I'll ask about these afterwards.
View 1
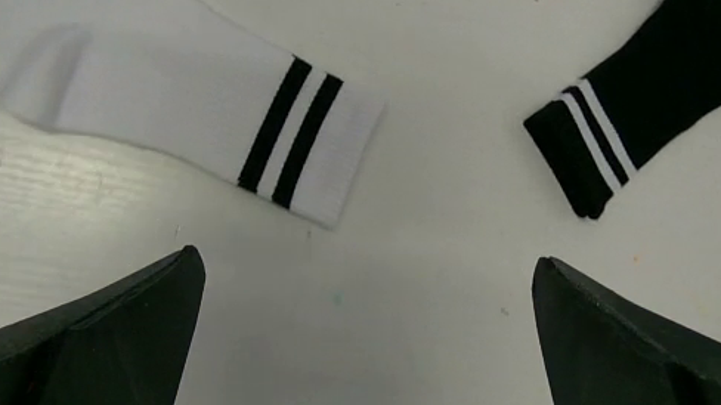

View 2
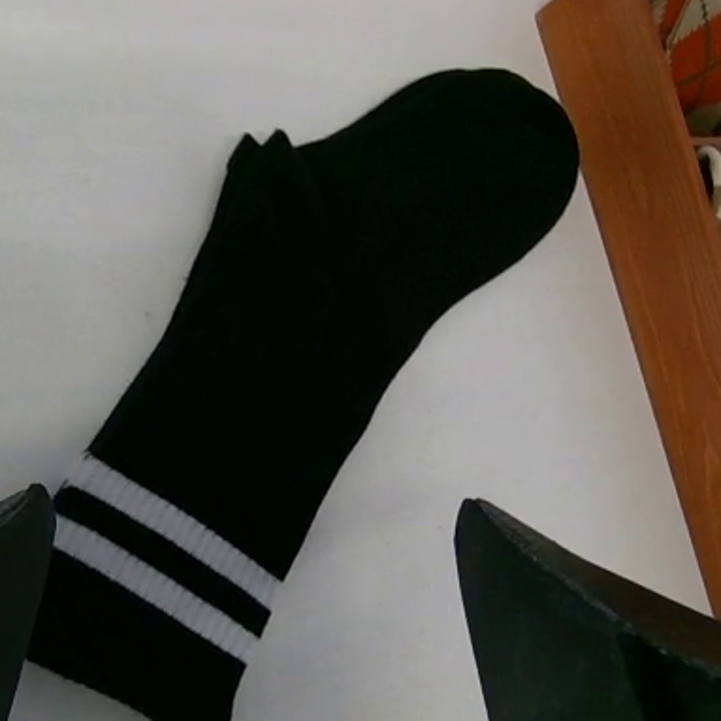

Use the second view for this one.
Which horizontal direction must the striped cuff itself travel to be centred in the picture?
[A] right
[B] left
[A] right
